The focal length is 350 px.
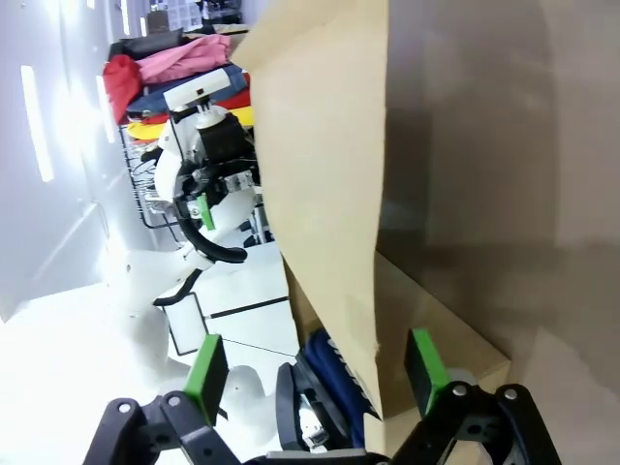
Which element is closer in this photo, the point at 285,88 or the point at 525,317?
the point at 525,317

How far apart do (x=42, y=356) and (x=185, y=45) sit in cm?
195.2

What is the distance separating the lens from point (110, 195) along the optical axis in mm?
4201

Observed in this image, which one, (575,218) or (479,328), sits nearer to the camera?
(575,218)

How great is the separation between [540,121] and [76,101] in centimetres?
456.8

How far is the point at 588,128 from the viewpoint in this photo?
9.4 centimetres

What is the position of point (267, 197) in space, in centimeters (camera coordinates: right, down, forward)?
(-3.9, -3.9, 31.8)

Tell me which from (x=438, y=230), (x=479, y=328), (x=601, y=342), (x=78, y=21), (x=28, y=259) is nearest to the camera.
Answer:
(x=601, y=342)

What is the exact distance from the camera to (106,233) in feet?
12.388

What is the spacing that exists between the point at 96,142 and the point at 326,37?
4840 mm

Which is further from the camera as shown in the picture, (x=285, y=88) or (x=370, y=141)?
(x=285, y=88)

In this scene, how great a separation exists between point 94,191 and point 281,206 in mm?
4299

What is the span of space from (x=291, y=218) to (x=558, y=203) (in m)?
0.175

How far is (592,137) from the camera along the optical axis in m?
0.094

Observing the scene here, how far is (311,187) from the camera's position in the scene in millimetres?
187

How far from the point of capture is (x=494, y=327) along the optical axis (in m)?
0.180

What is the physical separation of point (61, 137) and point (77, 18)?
1.930 metres

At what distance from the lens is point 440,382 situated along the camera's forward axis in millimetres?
100

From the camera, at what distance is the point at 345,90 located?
121 mm

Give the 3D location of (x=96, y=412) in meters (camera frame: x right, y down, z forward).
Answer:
(-1.393, 1.125, 1.779)

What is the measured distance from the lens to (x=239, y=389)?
834 mm

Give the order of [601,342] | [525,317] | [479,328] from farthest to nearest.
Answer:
[479,328]
[525,317]
[601,342]

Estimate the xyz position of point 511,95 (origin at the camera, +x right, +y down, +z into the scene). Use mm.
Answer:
(89, -64, 128)
